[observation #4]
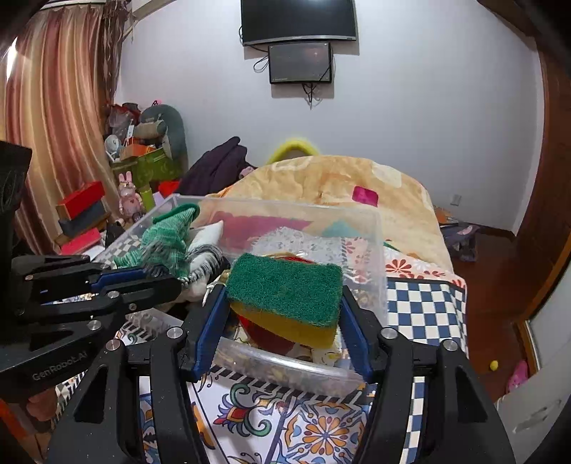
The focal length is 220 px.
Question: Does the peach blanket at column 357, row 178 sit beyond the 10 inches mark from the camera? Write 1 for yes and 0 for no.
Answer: 1

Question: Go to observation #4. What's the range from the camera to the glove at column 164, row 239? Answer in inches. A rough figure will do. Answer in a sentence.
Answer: The estimated depth of the glove at column 164, row 239 from the camera is 6 inches.

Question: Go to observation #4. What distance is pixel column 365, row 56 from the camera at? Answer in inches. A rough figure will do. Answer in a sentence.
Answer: The camera sees pixel column 365, row 56 at a depth of 37 inches.

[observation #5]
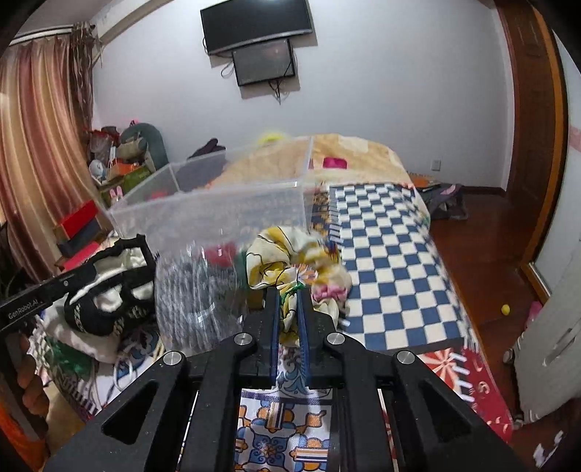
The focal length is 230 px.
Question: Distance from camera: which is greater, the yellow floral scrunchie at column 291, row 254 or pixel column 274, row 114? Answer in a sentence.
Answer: Of the yellow floral scrunchie at column 291, row 254 and pixel column 274, row 114, the one with the larger depth is pixel column 274, row 114.

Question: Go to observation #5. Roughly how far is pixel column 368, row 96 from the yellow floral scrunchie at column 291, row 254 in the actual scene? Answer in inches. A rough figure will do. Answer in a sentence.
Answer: Measured in 3D, the distance from pixel column 368, row 96 to the yellow floral scrunchie at column 291, row 254 is 62 inches.

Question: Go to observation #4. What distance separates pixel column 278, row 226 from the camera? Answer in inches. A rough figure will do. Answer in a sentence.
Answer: The camera sees pixel column 278, row 226 at a depth of 10 inches.

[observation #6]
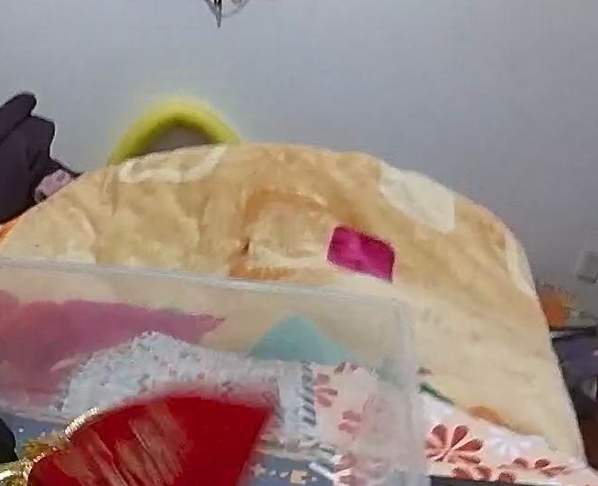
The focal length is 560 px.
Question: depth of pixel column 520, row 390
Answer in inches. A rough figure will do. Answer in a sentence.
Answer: Pixel column 520, row 390 lies at roughly 21 inches from the camera.

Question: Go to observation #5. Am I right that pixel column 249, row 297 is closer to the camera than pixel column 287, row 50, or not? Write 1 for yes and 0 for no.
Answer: 1

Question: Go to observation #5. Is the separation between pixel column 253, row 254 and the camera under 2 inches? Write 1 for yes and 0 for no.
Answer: 0

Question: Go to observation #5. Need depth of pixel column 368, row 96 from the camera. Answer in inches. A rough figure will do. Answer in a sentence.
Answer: The distance between the lens and pixel column 368, row 96 is 50 inches.

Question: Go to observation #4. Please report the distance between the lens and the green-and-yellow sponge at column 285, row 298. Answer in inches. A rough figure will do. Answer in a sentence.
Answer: Measured from the camera, the green-and-yellow sponge at column 285, row 298 is 4 inches away.

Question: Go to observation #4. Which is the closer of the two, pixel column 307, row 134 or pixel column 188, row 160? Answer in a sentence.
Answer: Looking at pixel column 307, row 134 and pixel column 188, row 160, the camera sits closer to pixel column 307, row 134.

